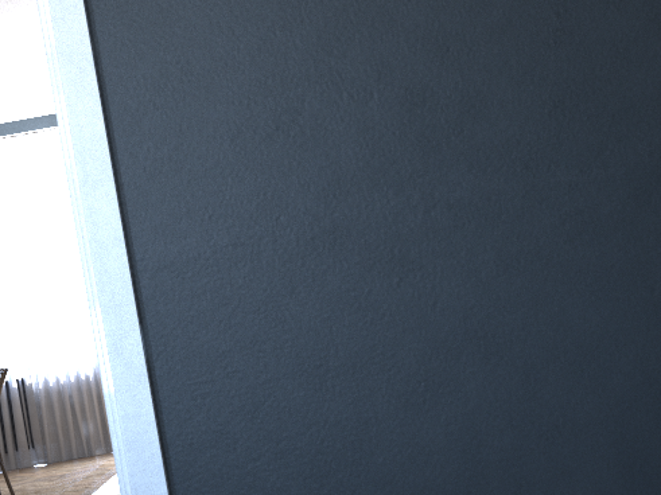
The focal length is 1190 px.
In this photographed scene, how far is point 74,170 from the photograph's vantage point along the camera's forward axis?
2466 millimetres

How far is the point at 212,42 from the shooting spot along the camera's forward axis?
2.52 metres

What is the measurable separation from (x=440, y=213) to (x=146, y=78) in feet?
2.23

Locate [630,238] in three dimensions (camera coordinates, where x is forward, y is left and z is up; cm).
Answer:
(253, -62, 2)

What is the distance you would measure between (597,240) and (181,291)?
0.87 m

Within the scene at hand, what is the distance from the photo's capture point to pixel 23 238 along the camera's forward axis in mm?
9901

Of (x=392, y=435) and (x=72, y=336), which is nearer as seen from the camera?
(x=392, y=435)

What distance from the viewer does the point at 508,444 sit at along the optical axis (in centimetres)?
248

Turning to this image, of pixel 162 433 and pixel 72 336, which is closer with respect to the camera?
pixel 162 433

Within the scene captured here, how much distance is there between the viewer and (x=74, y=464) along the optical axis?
9180 millimetres

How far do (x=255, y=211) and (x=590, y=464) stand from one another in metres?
0.86

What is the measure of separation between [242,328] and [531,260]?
2.01 feet

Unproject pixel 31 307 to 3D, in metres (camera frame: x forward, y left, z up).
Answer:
(9.86, 2.51, -0.50)

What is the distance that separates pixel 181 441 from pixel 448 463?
552mm

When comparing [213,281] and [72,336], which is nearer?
[213,281]

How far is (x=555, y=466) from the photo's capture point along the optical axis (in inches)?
97.7

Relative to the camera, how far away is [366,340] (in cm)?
248

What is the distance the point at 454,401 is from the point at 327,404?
26cm

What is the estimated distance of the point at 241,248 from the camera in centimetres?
249

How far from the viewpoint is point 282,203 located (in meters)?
2.50

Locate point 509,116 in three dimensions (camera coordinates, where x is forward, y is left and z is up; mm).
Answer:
(2534, -371, 274)
